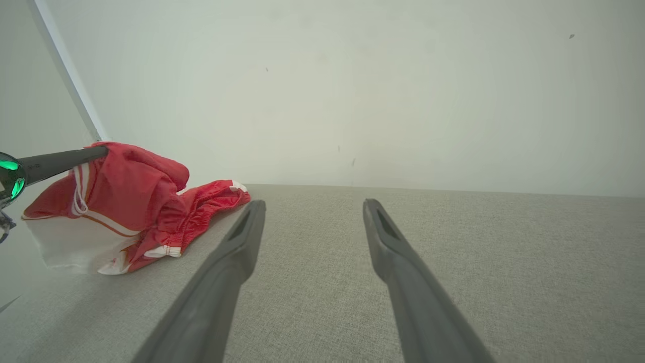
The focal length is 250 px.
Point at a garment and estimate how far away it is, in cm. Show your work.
Pixel: (126, 201)
Edge pixels: (94, 160), (170, 256)
Apparent size = sqrt((170 - 94)^2 + (256 - 160)^2) = 122 px
Actual size ≈ 14.3 cm
Depth = focal length * actual size / apparent size = 250 * 14.3 / 122 = 29.3 cm
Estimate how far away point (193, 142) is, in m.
0.780
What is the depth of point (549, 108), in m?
0.383
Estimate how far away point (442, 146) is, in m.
0.477
